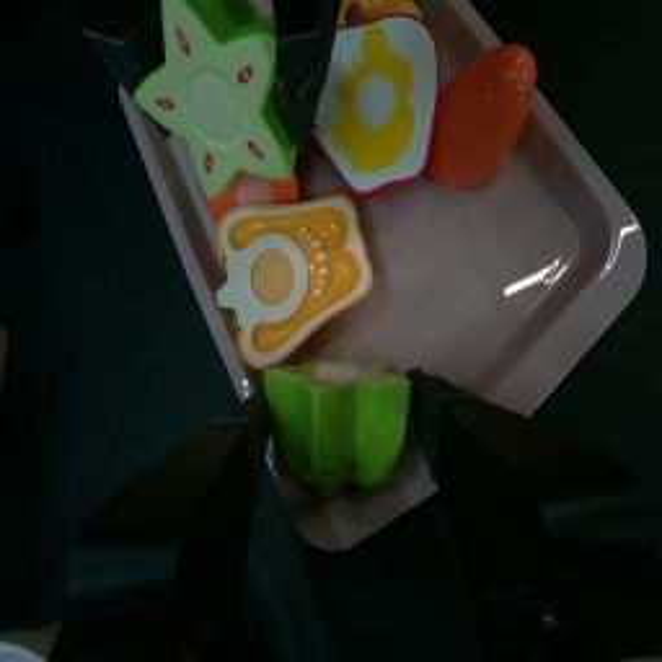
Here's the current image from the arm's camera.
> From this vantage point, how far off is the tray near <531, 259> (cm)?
15.9cm
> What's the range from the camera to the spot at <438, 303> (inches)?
6.4in
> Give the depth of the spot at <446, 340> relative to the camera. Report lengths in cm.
16.1cm
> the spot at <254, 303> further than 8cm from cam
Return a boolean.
True
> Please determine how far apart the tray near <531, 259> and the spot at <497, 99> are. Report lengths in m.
0.048m
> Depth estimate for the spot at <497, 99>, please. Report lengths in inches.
5.5in
